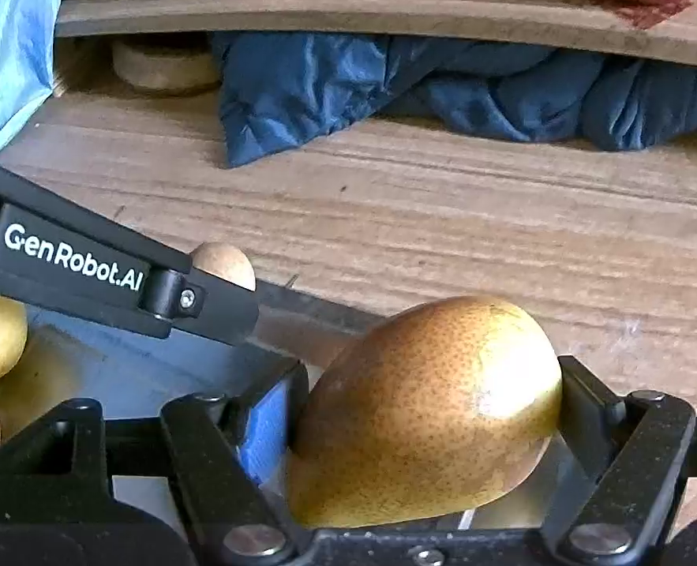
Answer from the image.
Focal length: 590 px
Find the depth of the point at (18, 335). I need it in centimetres. No need to be exact.
=> About 23 centimeters.
Where in the image do you see a pear, and how far from the camera (in centimetres)?
=> (426, 414), 11 centimeters
Please estimate how far the point at (686, 98) lies from the point at (449, 108). I need it in centimetres. No need to be exact.
=> About 12 centimeters.
